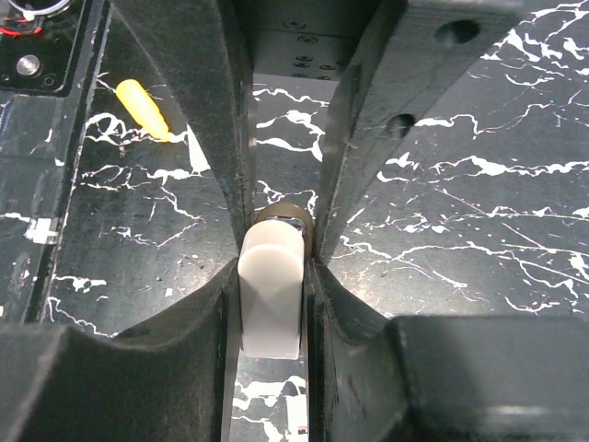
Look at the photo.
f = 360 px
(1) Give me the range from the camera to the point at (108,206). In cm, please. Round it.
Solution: ~30 cm.
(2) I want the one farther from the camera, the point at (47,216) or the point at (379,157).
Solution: The point at (47,216).
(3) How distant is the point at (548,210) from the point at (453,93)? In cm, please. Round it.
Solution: ~12 cm.
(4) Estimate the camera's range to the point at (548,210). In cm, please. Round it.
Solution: ~29 cm.
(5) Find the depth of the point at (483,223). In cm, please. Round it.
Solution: ~29 cm.
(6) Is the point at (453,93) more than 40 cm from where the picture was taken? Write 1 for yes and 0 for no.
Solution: 0
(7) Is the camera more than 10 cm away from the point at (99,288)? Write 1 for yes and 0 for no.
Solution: 1
